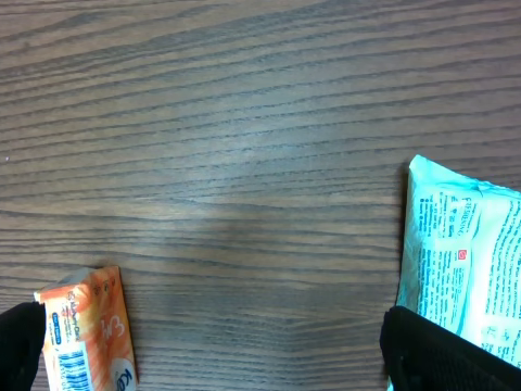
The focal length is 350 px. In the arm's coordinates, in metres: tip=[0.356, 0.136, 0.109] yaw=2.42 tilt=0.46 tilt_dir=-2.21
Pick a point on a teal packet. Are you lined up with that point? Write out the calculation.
Teal packet: at (484, 237)
Going straight down, the gripper lands at: (223, 257)
Error right in the picture ≈ 0.131 m
Error up in the picture ≈ 0.016 m
Picture right, in the arm's axes = (cos(yaw), sin(yaw)) = (cos(2.42), sin(2.42)) = (-0.751, 0.661)
Picture up, in the arm's axes = (-sin(yaw), cos(yaw)) = (-0.661, -0.751)
Move = error right × picture right + error up × picture up = 0.131 × (-0.751, 0.661) + 0.016 × (-0.661, -0.751) = (-0.109, 0.075) m
Goal = tip + move = (0.356, 0.136) + (-0.109, 0.075) = (0.247, 0.211) m
Distance to move = √((-0.109)² + 0.075²) = 0.132 m
Lined up (within 0.02 m)? 0.132 ≥ 0.02, so no
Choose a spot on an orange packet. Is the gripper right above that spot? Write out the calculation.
Orange packet: at (86, 349)
Going straight down, the gripper lands at: (223, 257)
Error right in the picture ≈ -0.063 m
Error up in the picture ≈ -0.036 m
Picture right, in the arm's axes = (cos(yaw), sin(yaw)) = (cos(2.42), sin(2.42)) = (-0.751, 0.661)
Picture up, in the arm's axes = (-sin(yaw), cos(yaw)) = (-0.661, -0.751)
Move = error right × picture right + error up × picture up = -0.063 × (-0.751, 0.661) + (-0.036) × (-0.661, -0.751) = (0.071, -0.015) m
Goal = tip + move = (0.356, 0.136) + (0.071, -0.015) = (0.427, 0.121) m
Distance to move = √(0.071² + (-0.015)²) = 0.073 m
Lined up (within 0.02 m)? 0.073 ≥ 0.02, so no
